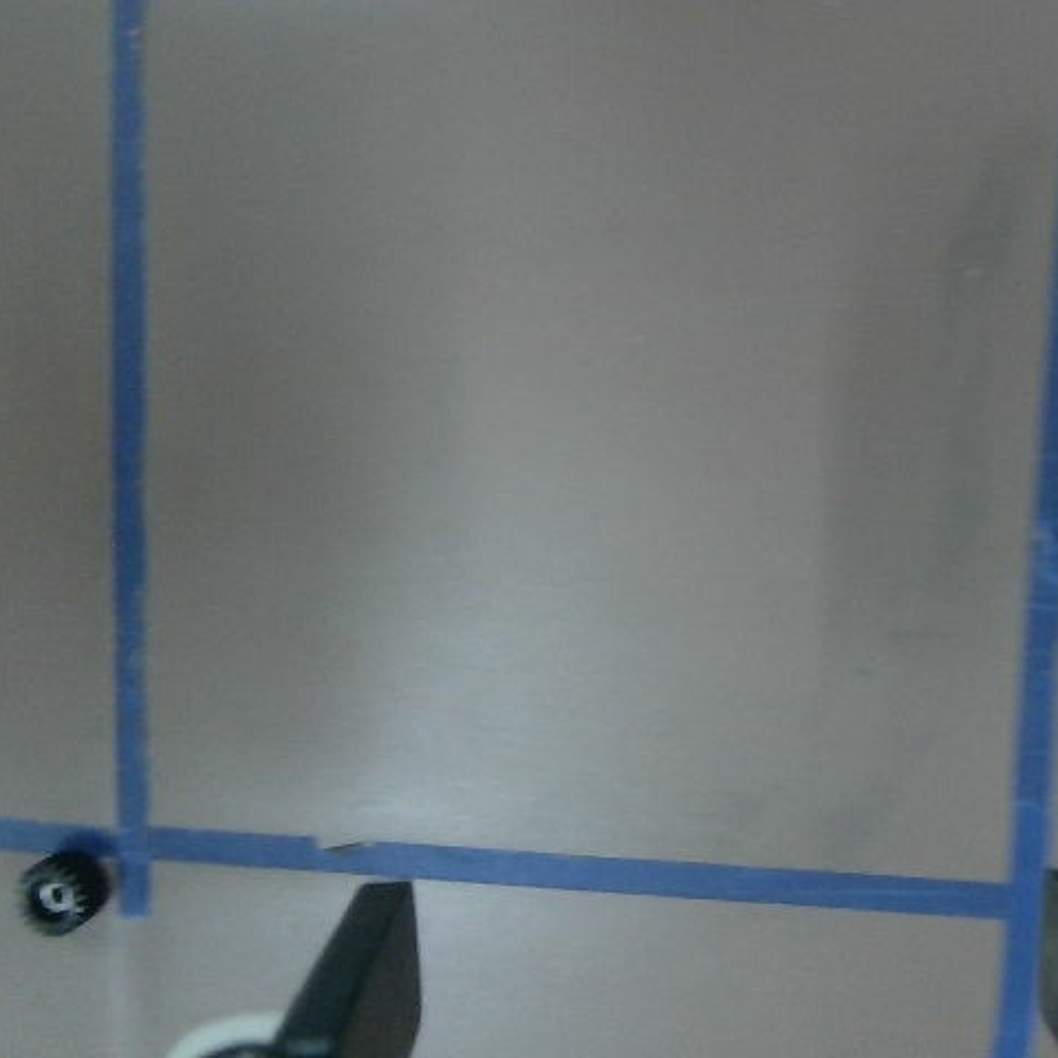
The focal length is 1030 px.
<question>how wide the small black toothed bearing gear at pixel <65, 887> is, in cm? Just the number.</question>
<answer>2.4</answer>
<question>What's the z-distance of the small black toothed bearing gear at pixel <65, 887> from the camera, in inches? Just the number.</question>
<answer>11.4</answer>
